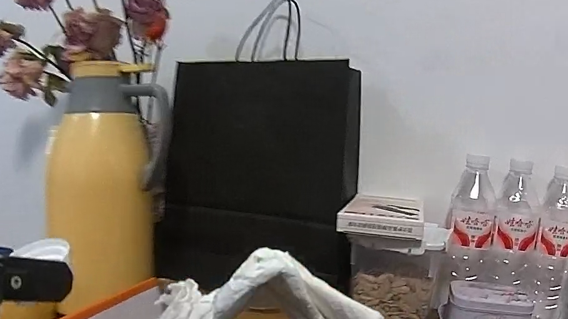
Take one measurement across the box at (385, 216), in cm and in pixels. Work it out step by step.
Actual span ≈ 9.6 cm
Endpoints: (340, 211), (423, 221)
Span in the image = √((423 - 340)² + (221 - 211)²) = 84 px
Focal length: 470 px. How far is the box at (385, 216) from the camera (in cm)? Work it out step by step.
Depth = focal length · actual span / span in the image = 470 · 9.6 / 84 = 53.7 cm
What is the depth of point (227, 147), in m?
0.604
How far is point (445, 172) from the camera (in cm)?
61.4
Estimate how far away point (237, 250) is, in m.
0.615
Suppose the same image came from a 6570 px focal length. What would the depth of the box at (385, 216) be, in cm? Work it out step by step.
Depth = focal length · actual span / span in the image = 6570 · 9.6 / 84 = 750.9 cm
